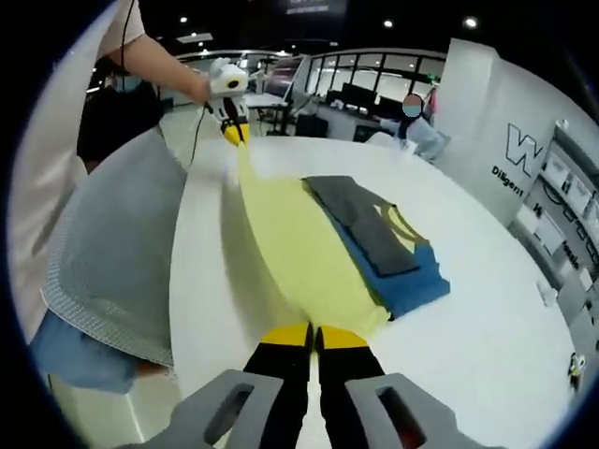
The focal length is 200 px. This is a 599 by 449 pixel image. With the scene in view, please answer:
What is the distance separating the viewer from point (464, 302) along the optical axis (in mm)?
262

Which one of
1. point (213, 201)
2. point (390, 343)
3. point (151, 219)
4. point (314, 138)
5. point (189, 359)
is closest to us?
point (189, 359)

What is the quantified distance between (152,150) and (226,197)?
0.202 m

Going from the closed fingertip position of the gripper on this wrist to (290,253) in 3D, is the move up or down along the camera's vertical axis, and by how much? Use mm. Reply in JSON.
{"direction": "up", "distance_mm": 29}

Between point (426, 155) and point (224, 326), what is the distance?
6.935ft

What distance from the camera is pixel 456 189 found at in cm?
74.1

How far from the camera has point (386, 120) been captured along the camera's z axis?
75.73 inches

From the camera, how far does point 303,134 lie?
269.9 cm

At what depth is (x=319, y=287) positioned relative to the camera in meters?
0.250

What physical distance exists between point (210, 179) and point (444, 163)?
2705 millimetres

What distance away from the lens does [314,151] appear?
638 mm

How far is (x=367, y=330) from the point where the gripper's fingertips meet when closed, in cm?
11.5

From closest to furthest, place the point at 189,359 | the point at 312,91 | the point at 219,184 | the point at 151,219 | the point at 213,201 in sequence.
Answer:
the point at 189,359 < the point at 151,219 < the point at 213,201 < the point at 219,184 < the point at 312,91

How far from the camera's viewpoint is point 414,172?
2.345ft

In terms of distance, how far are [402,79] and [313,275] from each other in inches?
176.46

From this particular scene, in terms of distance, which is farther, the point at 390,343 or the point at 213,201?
the point at 213,201

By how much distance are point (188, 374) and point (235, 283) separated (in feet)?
0.423

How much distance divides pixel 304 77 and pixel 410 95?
5692 mm

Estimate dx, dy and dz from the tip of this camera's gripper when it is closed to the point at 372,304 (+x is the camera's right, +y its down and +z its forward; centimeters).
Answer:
(7.0, 3.7, 11.4)

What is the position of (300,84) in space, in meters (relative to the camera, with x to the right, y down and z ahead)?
(-0.320, -5.173, 5.396)

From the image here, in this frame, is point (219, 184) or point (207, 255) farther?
point (219, 184)

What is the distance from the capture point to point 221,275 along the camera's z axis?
236 millimetres

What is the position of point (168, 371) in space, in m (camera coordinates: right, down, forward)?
(-0.153, 0.148, 0.133)

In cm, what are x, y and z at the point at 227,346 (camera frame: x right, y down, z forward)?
(-8.6, 11.8, 17.1)

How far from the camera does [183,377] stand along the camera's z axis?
13.1 centimetres

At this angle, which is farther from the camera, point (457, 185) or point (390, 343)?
point (457, 185)

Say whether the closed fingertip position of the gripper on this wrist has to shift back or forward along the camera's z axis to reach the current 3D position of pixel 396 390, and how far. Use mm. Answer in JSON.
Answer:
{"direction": "back", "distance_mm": 82}
